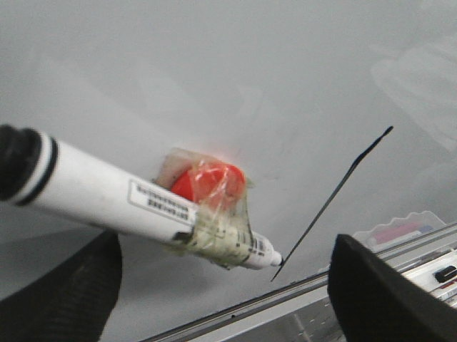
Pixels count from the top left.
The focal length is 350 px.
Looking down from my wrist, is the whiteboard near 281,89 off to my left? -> no
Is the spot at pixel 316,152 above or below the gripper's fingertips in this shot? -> The spot at pixel 316,152 appears above the gripper's fingertips in the shot.
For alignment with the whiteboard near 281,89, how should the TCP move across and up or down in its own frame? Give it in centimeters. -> Aligning the claw with the whiteboard near 281,89 in the gripper frame takes 1.8 centimeters right and 5.2 centimeters up.
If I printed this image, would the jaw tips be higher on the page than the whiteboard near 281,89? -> No.
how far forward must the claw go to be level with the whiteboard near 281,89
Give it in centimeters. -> In the pointing direction, the distance still to close between the jaws and the whiteboard near 281,89 is 1.9 centimeters.
